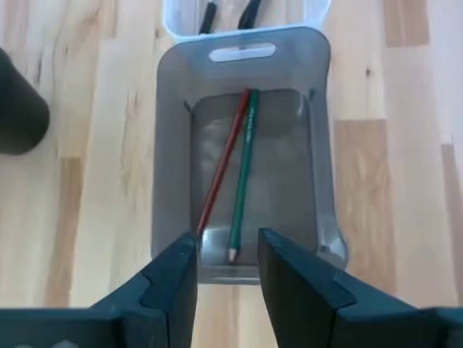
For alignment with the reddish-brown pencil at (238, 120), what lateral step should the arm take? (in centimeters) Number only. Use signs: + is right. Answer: 3.2
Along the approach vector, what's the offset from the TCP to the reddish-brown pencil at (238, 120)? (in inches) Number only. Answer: 9.5
